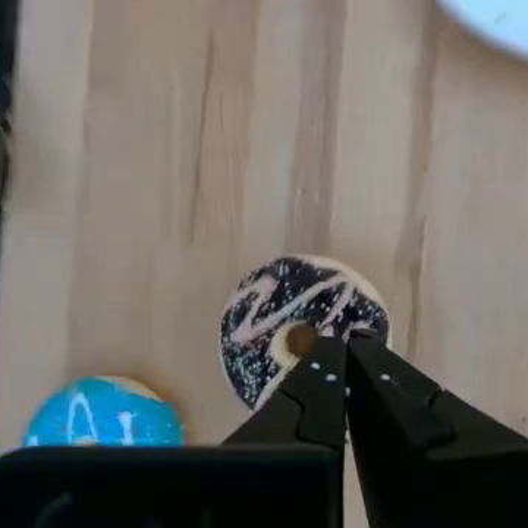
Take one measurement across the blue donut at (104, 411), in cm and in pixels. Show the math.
Real size ≈ 6.8 cm
Edge pixels: (37, 412), (174, 411)
Size in the image = √((174 - 37)² + (412 - 411)²) = 137 px
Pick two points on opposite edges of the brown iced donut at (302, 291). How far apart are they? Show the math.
Real size ≈ 7.5 cm
Edge pixels: (222, 353), (369, 284)
Size in the image = √((369 - 222)² + (353 - 284)²) = 162 px
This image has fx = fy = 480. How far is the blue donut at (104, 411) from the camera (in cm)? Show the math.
Depth = focal length × real size / size in the image = 480 × 6.8 / 137 = 23.8 cm
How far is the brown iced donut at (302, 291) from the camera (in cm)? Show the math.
Depth = focal length × real size / size in the image = 480 × 7.5 / 162 = 22.2 cm
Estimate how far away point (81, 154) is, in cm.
25.9
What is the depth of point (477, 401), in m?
0.237
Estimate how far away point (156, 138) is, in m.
0.255
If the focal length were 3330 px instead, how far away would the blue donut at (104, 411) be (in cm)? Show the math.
Depth = focal length × real size / size in the image = 3330 × 6.8 / 137 = 165.3 cm
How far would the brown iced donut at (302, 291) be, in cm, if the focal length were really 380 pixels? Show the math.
Depth = focal length × real size / size in the image = 380 × 7.5 / 162 = 17.6 cm
